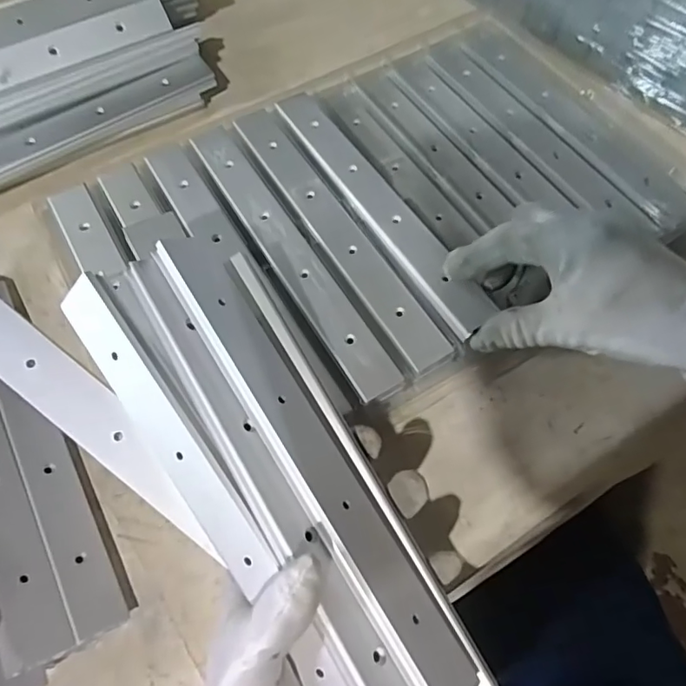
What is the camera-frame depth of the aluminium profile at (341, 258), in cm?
38.8
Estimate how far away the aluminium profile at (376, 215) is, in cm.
38.7
